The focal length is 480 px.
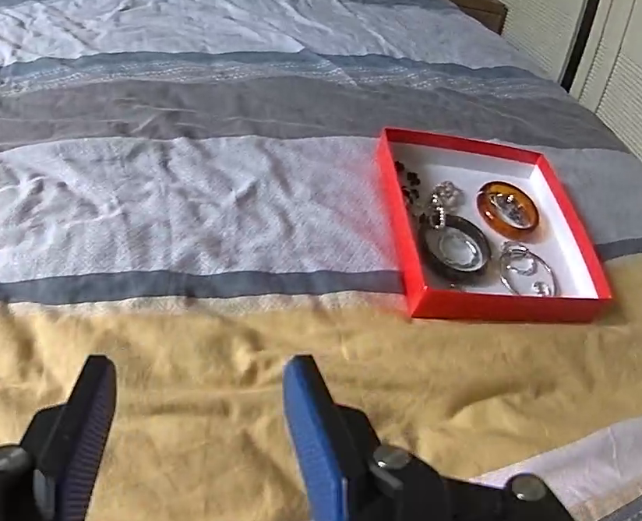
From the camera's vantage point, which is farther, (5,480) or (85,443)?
(85,443)

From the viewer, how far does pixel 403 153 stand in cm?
49.8

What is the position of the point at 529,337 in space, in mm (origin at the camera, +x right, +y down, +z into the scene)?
(173, 62, 361)

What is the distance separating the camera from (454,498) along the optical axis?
3.06 inches

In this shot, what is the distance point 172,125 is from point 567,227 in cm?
43.3

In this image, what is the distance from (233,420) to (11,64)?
60.9 cm

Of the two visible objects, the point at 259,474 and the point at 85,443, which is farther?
the point at 259,474

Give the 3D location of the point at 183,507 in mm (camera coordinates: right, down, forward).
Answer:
(-69, 139, 233)

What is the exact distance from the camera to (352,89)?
61.0 cm

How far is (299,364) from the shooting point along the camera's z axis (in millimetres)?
115

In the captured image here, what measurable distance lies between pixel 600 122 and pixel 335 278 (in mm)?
682

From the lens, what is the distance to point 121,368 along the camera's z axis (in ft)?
0.92

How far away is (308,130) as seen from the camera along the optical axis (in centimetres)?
51.5

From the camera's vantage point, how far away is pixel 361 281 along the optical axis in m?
0.38

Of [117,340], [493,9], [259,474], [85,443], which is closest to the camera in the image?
[85,443]

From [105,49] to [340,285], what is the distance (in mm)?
525

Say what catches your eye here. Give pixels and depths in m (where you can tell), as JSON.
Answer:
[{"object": "amber bangle", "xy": [515, 209]}, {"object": "shallow red box", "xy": [504, 302], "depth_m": 0.364}, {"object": "dark bangle", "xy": [456, 254]}]

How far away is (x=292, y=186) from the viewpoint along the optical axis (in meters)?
0.45
